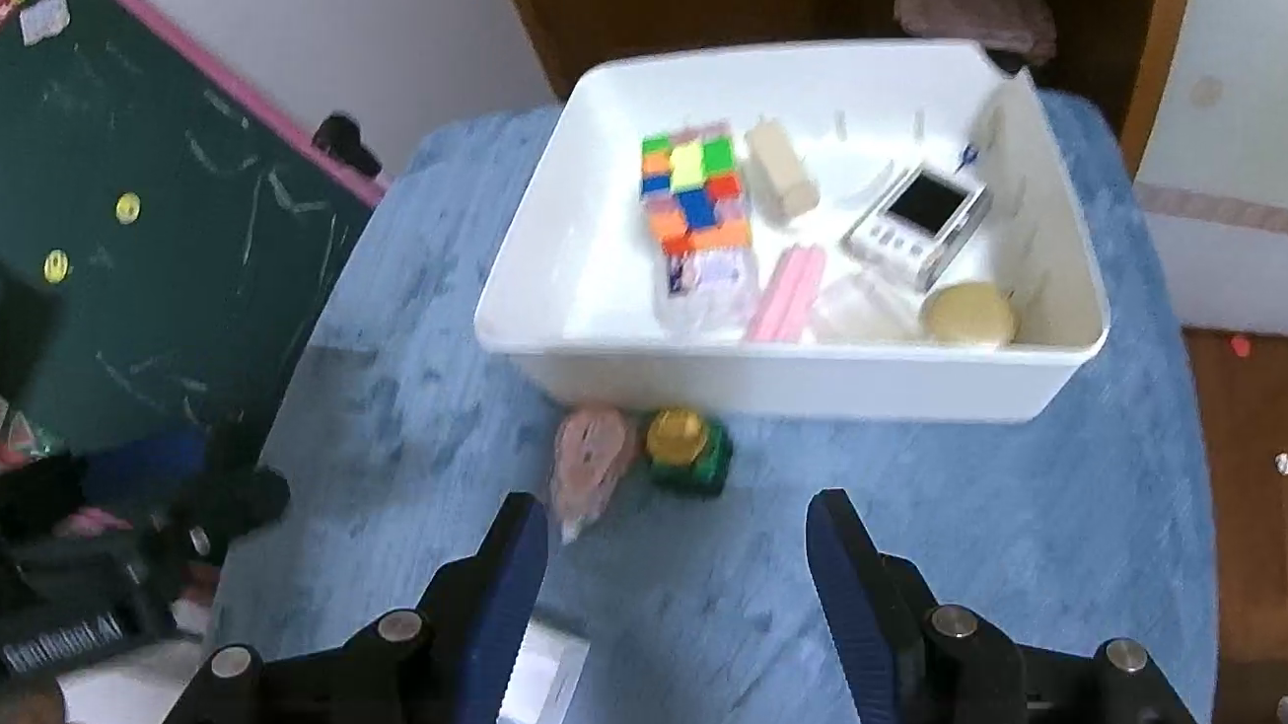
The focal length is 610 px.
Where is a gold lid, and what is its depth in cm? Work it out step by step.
Pixel: (678, 436)
Edge pixels: (646, 437), (708, 437)
Size in the image = 708 − 646 = 62 px
True size ≈ 3.1 cm
Distance = focal length × true size ÷ size in the image = 610 × 3.1 ÷ 62 = 30.5 cm
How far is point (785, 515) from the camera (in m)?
0.30
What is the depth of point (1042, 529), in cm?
25.6
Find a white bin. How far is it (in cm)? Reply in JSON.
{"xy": [568, 294], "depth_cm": 39.6}
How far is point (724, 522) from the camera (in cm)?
30.4
